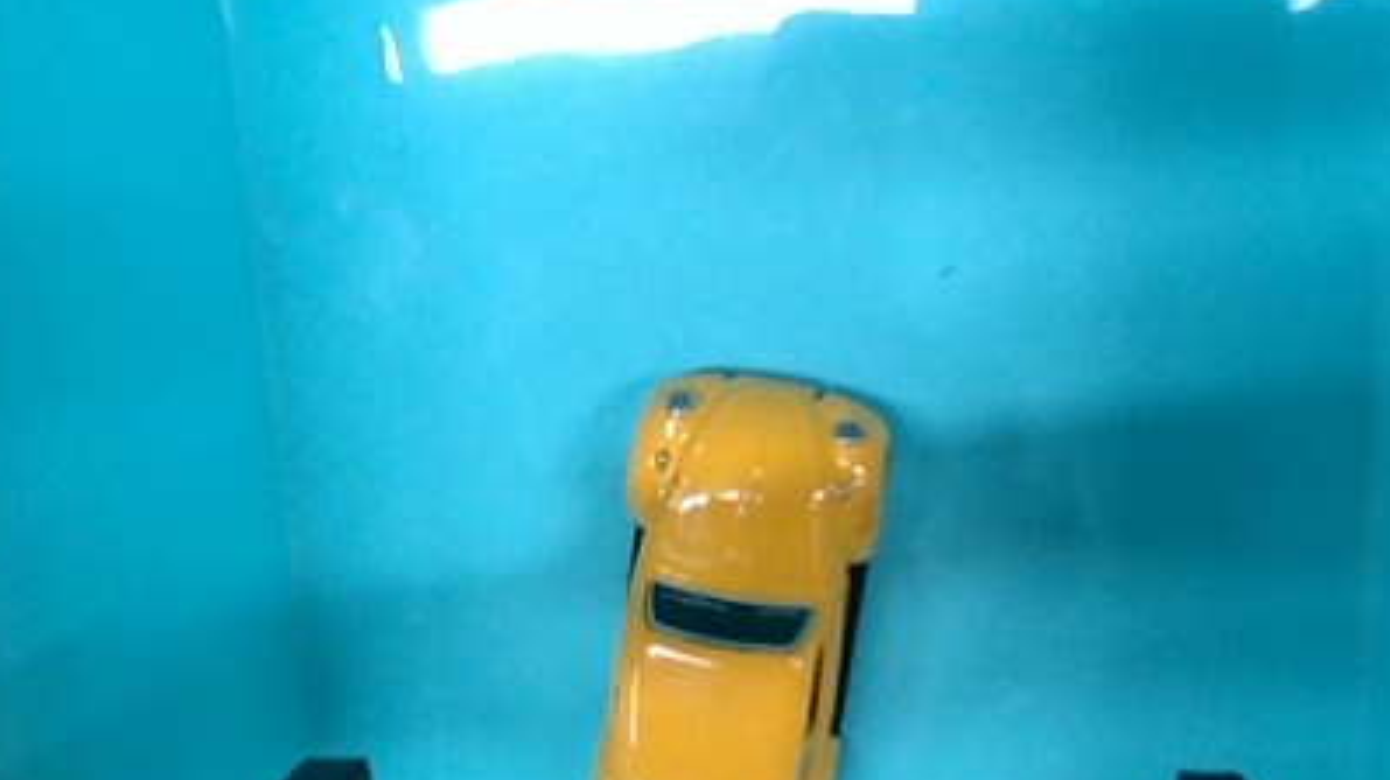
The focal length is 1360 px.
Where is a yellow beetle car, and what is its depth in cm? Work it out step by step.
Position in the image: (754, 477)
Endpoints: (625, 622), (850, 652)
Span in pixels = √((850 - 625)² + (652 - 622)²) = 227 px
Physical span ≈ 4.2 cm
Distance = focal length · physical span / span in pixels = 1360 · 4.2 / 227 = 25.2 cm
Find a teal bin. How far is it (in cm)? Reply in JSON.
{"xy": [1181, 22], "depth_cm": 24.6}
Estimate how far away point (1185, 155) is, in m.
0.251
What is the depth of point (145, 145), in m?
0.234
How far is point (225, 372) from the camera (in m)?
0.257
